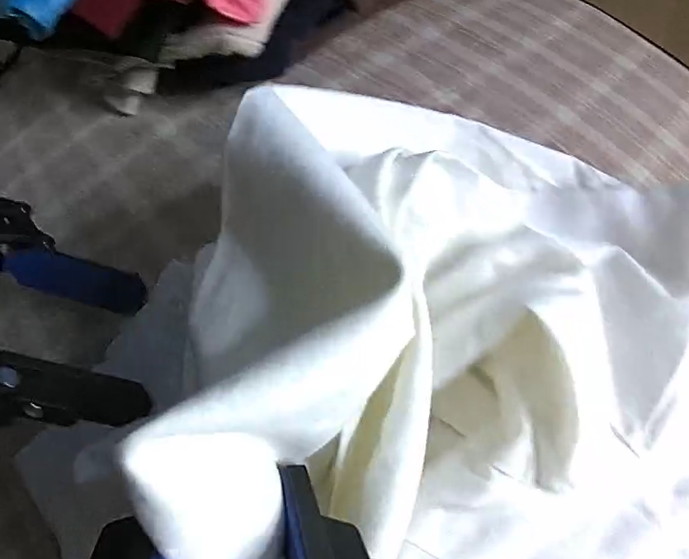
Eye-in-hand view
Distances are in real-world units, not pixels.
Prompt: Give an estimate of the distance between point 443,367 and point 342,367.
Response: 44 millimetres or so.

Prompt: From this vantage point, how far off is point 342,367?
Response: It's 98 millimetres away.

Prompt: Can you tell if point 142,449 is closer to the camera than point 345,78?
Response: Yes.

Prompt: Depth reading at point 443,367?
Response: Looks like 133 millimetres.

